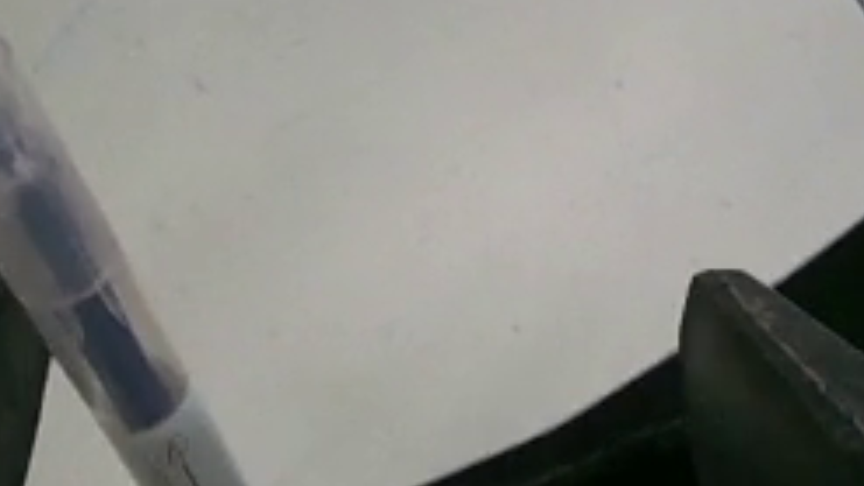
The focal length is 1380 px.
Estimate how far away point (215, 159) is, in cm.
42.7
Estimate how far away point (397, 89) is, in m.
0.47
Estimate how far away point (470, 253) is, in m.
0.47
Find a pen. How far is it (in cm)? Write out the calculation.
Position in the image: (68, 340)
Endpoints: (40, 327), (130, 272)
Span in the image = √((130 − 40)² + (327 − 272)²) = 105 px
True span ≈ 1.0 cm
Depth = focal length × true span / span in the image = 1380 × 1.0 / 105 = 13.1 cm
